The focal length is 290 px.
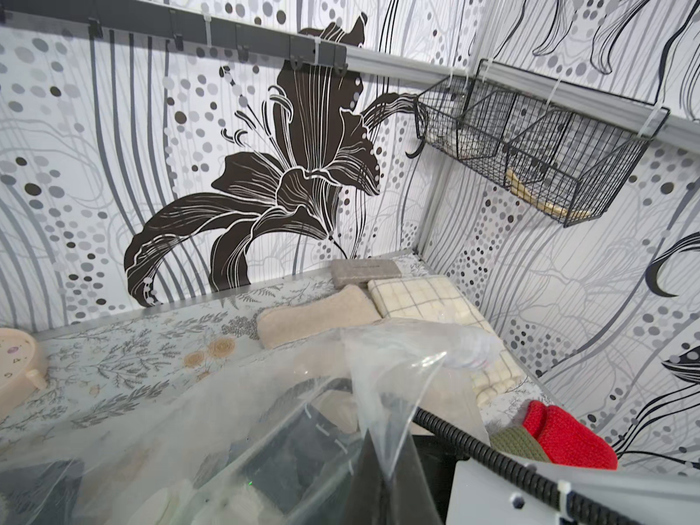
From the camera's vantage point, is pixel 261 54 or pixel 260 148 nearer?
pixel 261 54

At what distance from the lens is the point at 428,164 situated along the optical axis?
723mm

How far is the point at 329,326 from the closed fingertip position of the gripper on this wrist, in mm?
461

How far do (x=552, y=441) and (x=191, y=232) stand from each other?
2.236 ft

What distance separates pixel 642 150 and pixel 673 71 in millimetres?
105

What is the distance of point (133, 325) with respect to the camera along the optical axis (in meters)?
0.545

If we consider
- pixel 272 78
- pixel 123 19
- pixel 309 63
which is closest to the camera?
pixel 123 19

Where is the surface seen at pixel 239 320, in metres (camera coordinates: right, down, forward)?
(-0.202, 0.102, 0.580)

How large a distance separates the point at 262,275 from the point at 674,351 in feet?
2.486

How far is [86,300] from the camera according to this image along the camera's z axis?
21.51 inches

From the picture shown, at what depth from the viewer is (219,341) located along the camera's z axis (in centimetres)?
54.1

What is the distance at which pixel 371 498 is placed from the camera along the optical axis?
6.5 cm

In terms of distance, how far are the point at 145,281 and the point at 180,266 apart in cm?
5.8

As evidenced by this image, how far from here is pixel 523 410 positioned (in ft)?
1.658

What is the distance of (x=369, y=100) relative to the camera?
0.567m

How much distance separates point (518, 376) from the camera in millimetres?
524

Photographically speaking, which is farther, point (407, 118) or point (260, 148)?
point (407, 118)

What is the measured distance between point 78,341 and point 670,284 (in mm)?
922

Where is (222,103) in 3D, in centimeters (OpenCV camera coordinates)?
(-18.8, -22.4, 47.2)

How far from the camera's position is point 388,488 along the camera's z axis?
0.069 meters

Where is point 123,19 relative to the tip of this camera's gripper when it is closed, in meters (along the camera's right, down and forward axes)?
(-0.254, -0.298, 0.258)

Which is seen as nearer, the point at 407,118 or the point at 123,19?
the point at 123,19

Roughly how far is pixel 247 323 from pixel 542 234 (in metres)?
0.603

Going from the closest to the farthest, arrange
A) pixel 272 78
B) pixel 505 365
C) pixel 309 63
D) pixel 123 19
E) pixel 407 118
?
1. pixel 123 19
2. pixel 309 63
3. pixel 272 78
4. pixel 505 365
5. pixel 407 118

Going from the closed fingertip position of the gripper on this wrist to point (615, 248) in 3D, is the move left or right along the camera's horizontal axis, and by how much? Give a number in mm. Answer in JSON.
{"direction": "right", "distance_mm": 444}

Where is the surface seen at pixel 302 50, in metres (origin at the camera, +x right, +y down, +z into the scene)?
(-0.065, -0.286, 0.436)

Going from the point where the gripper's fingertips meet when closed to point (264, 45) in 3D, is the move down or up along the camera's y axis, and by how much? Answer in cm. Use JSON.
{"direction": "up", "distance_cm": 32.4}
